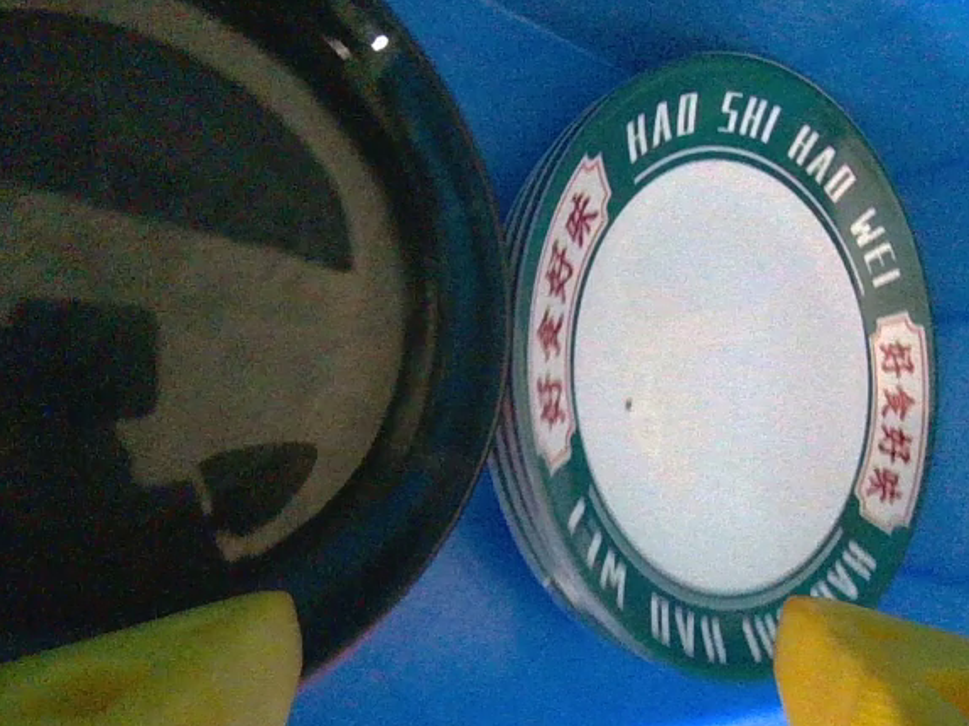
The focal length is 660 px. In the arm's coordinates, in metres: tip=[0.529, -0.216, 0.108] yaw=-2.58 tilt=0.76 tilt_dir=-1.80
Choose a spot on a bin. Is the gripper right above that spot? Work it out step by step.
Bin: pixel (476, 694)
Where the gripper would land: (412, 571)
Offset right in the picture: about 0.037 m
Offset up in the picture: about -0.047 m
Picture right, in the arm's axes = (cos(yaw), sin(yaw)) = (cos(-2.58), sin(-2.58)) = (-0.846, -0.533)
Picture up, in the arm's axes = (-sin(yaw), cos(yaw)) = (0.533, -0.846)
Move = offset right * picture right + offset up * picture up = 0.037 * (-0.846, -0.533) + (-0.047) * (0.533, -0.846) = (-0.056, 0.020) m
Goal = tip + move = (0.529, -0.216) + (-0.056, 0.020) = (0.473, -0.196) m
Length of the move = sqrt((-0.056)^2 + 0.020^2) = 0.059 m
Lined up (within 0.02 m)? 0.059 >= 0.02, so no
